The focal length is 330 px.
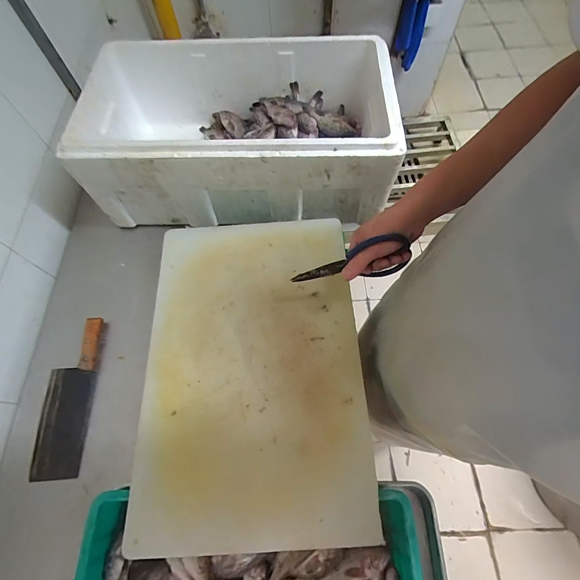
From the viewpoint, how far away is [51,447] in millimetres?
653

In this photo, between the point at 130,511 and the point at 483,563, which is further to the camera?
the point at 483,563

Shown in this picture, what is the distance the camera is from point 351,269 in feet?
1.693

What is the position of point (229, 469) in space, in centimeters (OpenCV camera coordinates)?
(-9.5, 28.5, 52.7)

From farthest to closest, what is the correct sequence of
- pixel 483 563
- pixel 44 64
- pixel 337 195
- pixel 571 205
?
pixel 483 563 → pixel 44 64 → pixel 337 195 → pixel 571 205

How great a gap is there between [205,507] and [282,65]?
98.5 cm

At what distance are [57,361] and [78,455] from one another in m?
0.204

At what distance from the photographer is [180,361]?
0.613 metres

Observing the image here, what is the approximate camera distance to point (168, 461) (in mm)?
535

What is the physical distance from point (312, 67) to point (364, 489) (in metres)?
0.960

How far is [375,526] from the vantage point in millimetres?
491

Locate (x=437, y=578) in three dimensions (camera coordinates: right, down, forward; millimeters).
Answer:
(247, 482, 554)

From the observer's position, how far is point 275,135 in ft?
2.927

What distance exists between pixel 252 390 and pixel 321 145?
18.80 inches

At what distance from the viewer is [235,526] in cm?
49.0

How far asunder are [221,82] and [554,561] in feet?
6.229

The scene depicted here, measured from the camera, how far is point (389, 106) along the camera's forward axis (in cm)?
72.8

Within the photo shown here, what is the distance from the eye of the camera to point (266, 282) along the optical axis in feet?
2.222

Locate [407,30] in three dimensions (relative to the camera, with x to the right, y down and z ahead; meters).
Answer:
(0.678, -1.495, 1.910)

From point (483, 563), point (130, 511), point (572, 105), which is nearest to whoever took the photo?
point (572, 105)

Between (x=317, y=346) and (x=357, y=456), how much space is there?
0.622 feet

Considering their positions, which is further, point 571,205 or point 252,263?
point 252,263

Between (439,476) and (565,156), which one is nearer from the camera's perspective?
(565,156)
